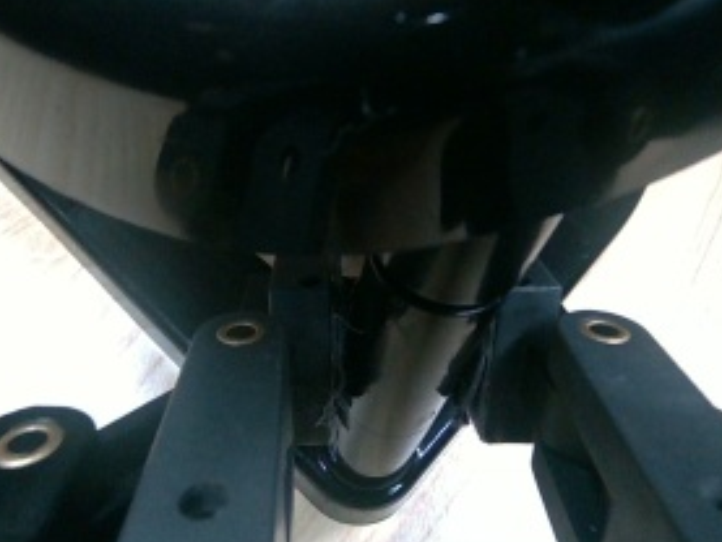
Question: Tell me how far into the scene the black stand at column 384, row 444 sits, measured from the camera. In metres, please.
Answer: Around 0.098 metres.

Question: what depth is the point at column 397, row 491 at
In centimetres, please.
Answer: Around 11.2 centimetres.

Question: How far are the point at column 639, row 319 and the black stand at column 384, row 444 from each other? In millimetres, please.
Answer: Around 90 millimetres.

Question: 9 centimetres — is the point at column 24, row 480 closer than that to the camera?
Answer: Yes.

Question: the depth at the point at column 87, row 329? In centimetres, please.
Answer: Around 13.3 centimetres.

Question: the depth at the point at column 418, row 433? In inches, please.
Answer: Around 3.9 inches.

